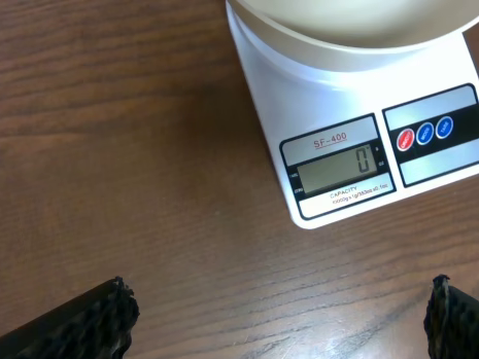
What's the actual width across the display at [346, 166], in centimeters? 2
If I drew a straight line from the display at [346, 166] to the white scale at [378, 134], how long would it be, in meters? 0.03
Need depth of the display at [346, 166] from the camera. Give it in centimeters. 22
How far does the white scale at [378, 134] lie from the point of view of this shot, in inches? 9
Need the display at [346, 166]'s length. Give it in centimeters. 5
